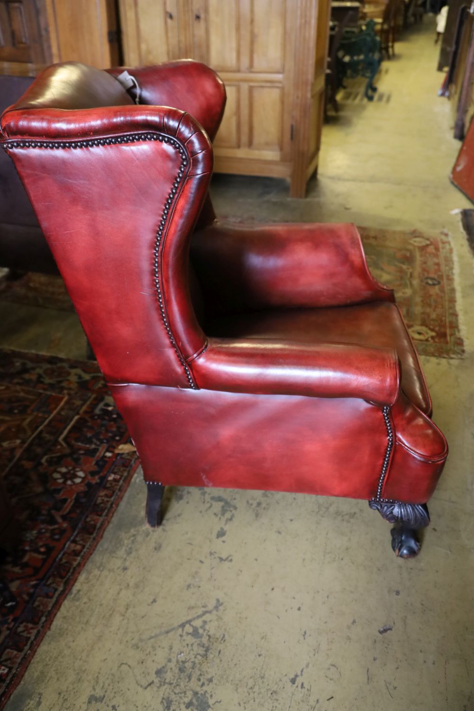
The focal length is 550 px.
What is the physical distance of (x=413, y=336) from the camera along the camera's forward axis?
2.30 metres

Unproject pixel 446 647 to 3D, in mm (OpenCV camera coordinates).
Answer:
(466, 651, 1234)

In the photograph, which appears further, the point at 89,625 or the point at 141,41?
the point at 141,41

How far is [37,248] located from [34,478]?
854 mm

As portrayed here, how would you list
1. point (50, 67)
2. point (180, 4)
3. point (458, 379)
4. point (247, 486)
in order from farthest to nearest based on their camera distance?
point (180, 4)
point (458, 379)
point (247, 486)
point (50, 67)

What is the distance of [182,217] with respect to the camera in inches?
38.8

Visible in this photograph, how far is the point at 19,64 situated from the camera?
10.9ft

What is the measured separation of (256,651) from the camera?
123 centimetres

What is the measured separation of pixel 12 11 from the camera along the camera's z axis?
3.20 m

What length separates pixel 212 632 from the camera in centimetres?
127

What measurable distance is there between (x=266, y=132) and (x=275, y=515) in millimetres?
2752

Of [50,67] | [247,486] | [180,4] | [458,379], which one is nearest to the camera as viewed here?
[50,67]

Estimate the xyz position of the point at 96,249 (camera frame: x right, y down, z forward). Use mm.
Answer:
(-263, -199, 1042)

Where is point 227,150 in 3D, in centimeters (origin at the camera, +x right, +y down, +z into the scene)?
(-6, -136, 369)

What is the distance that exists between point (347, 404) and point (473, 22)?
16.2ft

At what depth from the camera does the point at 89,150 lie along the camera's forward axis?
0.93 metres

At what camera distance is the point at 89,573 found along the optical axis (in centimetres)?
139

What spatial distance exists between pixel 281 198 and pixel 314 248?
220cm

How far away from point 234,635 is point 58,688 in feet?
1.28

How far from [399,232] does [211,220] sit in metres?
1.86

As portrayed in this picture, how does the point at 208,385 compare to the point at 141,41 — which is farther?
the point at 141,41

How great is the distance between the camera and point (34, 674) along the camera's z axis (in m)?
1.19

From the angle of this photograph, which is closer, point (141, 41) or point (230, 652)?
point (230, 652)
